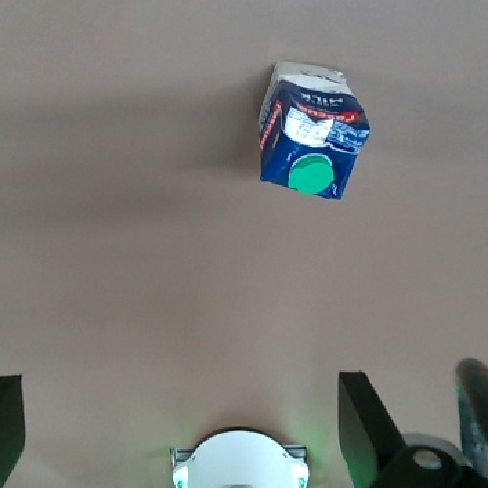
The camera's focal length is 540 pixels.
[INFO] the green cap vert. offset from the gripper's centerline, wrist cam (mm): 41 up
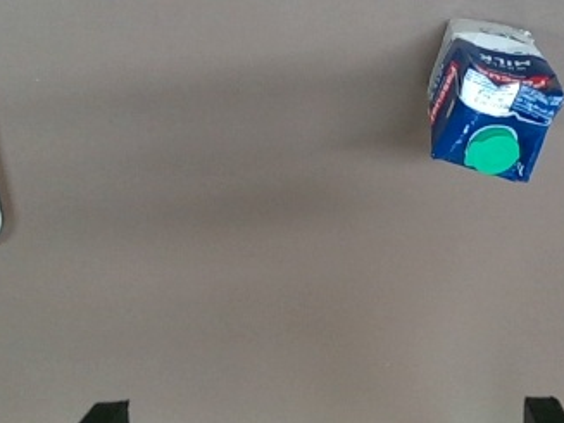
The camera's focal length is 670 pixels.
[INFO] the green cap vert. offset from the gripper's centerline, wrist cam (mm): 37 up
